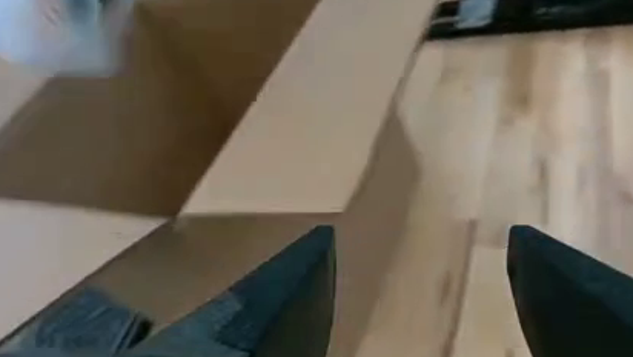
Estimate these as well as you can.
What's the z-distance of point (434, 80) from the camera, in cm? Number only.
68.5
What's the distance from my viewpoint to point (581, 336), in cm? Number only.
7.2
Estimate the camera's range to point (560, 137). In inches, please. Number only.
21.3
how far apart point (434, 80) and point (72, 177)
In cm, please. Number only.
45.5
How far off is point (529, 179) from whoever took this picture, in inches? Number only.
20.7
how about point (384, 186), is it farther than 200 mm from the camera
yep
